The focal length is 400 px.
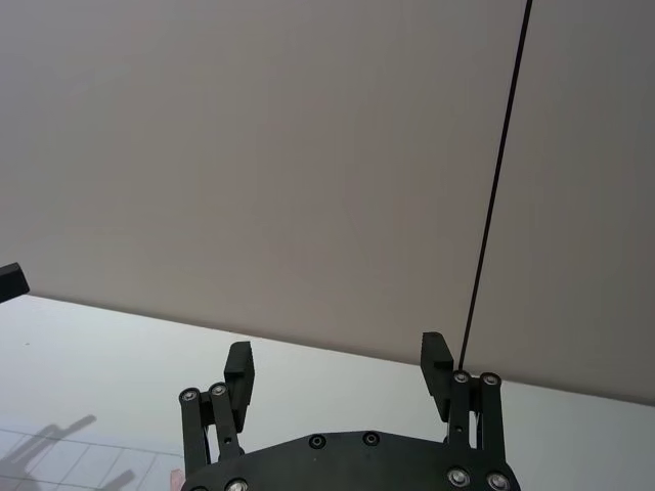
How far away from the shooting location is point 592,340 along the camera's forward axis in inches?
17.18

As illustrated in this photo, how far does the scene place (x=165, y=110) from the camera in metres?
0.467

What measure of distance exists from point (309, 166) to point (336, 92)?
8.3 centimetres

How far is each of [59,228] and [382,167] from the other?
454 millimetres

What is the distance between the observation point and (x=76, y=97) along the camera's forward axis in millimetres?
483

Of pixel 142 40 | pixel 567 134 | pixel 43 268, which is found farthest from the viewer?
pixel 43 268

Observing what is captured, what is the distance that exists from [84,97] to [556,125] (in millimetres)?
527

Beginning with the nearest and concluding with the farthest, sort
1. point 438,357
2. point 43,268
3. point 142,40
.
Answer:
point 438,357 < point 142,40 < point 43,268

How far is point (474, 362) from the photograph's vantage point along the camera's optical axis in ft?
1.560

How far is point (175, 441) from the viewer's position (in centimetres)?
35.9

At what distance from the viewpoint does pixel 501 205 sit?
415 millimetres

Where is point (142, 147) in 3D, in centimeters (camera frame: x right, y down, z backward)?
(-22.8, -12.0, -48.9)

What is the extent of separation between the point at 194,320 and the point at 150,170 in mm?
207

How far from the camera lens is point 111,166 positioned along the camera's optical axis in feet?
1.662

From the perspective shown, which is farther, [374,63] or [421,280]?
[421,280]

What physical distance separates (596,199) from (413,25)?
247 millimetres

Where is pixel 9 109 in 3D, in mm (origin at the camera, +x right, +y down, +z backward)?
(-409, -173, -509)

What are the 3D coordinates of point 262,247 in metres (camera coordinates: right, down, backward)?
(-0.082, 0.002, -0.493)

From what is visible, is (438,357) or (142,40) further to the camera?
(142,40)

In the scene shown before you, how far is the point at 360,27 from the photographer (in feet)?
1.288

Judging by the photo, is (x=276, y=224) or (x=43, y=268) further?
(x=43, y=268)

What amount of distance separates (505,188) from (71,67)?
512mm

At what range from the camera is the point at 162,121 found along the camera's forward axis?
47.1 cm
